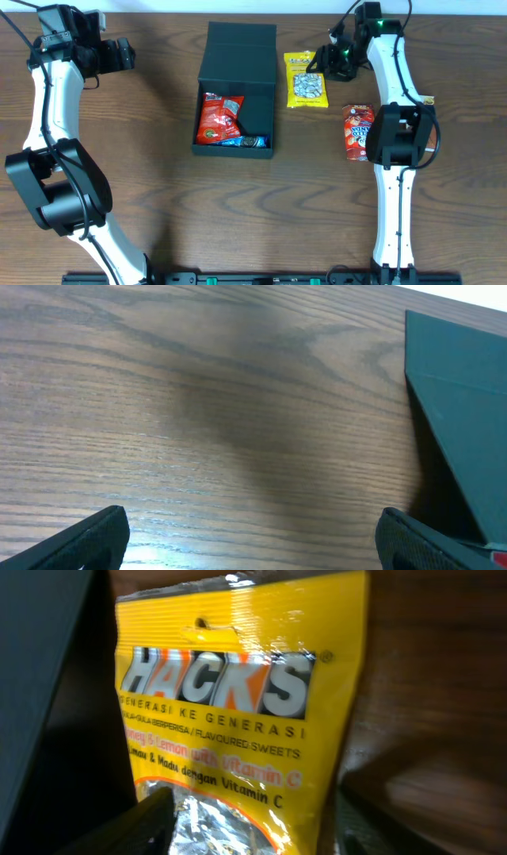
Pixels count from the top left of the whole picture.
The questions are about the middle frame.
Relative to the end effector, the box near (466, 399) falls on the right.
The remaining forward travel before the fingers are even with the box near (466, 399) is 0.216 m.
